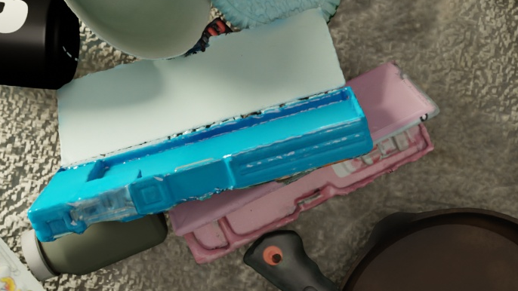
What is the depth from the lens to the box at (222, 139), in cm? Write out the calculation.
Edges: (28, 211), (363, 113)
Physical size across the view ~ 27.5 cm
Size in the image = sqrt((363 - 28)**2 + (211 - 113)**2) = 349 px
Focal length ~ 690 px
Distance = focal length * physical size / size in the image = 690 * 27.5 / 349 = 54.4 cm
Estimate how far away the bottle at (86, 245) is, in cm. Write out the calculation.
Edges: (23, 256), (166, 237)
Physical size across the view ~ 11.9 cm
Size in the image = sqrt((166 - 23)**2 + (256 - 237)**2) = 144 px
Distance = focal length * physical size / size in the image = 690 * 11.9 / 144 = 57.0 cm
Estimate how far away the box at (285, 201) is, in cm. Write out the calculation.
Edges: (172, 229), (432, 99)
Physical size across the view ~ 23.9 cm
Size in the image = sqrt((432 - 172)**2 + (229 - 99)**2) = 291 px
Distance = focal length * physical size / size in the image = 690 * 23.9 / 291 = 56.7 cm
